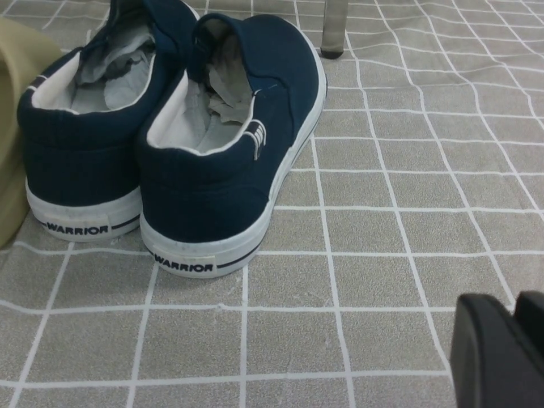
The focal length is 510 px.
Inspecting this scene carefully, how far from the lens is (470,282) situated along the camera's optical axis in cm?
29.5

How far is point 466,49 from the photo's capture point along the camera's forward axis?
546 millimetres

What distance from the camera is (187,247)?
0.269m

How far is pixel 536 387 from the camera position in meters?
0.077

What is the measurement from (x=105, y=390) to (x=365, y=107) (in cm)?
30.7

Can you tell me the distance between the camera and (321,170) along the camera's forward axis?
370 millimetres

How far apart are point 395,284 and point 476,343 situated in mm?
200

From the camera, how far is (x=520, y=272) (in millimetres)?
303

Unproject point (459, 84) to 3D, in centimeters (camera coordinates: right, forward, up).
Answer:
(17.8, 48.5, 11.4)

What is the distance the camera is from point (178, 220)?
25.9cm

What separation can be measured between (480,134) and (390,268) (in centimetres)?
18.3

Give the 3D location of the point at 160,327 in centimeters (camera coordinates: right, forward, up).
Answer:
(-5.7, 26.3, -6.3)

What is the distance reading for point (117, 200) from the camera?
28.9cm

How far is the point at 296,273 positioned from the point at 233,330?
5.2 cm

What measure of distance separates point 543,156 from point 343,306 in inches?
9.13

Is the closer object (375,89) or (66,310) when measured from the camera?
(66,310)

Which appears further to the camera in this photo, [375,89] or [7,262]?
[375,89]

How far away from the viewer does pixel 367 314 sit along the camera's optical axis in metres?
0.275

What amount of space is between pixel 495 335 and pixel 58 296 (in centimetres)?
23.9

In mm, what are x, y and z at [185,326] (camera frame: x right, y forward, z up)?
(-44, 264, -63)

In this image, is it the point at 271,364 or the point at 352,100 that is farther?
the point at 352,100
